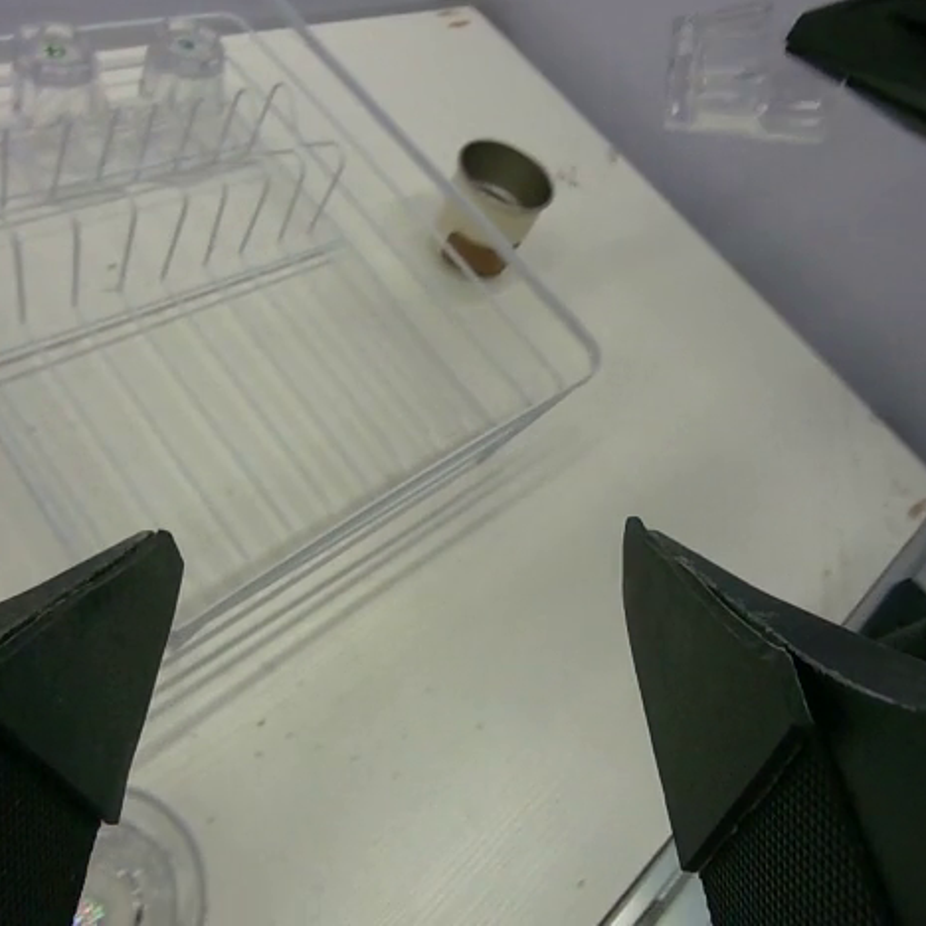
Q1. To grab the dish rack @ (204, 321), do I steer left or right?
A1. left

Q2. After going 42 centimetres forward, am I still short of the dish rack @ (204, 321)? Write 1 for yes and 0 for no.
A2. 0

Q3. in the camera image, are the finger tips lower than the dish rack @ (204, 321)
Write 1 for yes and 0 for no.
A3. 1

